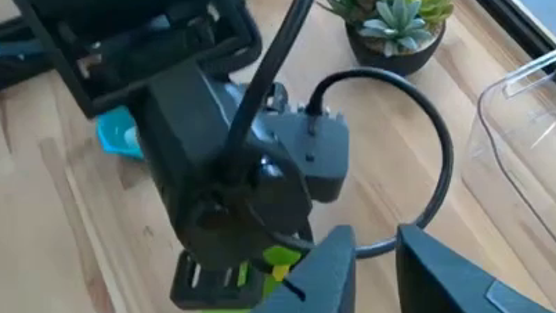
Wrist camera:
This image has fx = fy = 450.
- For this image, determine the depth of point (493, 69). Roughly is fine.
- 0.47m, roughly.
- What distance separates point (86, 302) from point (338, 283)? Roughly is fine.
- Estimated: 0.40m.
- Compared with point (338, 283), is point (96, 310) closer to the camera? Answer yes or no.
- no
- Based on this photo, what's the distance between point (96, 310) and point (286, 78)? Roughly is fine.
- It comes to 0.29m.
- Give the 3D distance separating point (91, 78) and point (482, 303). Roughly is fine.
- I'd say 0.18m.
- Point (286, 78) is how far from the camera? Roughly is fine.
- Estimated at 0.50m.
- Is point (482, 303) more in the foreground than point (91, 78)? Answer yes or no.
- yes
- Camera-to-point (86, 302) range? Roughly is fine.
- About 0.41m.
